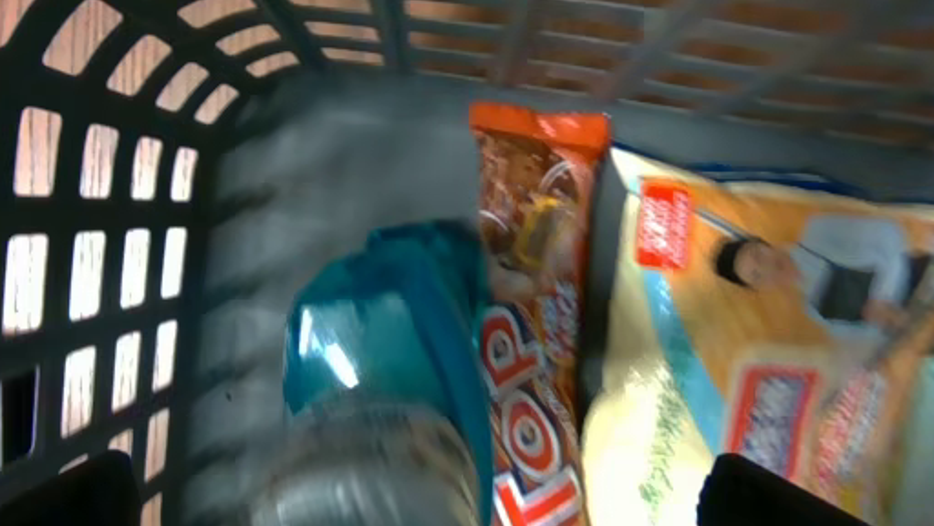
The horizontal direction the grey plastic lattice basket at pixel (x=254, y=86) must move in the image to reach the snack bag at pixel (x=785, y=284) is right.
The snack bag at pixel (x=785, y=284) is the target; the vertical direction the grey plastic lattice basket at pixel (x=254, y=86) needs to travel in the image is down.
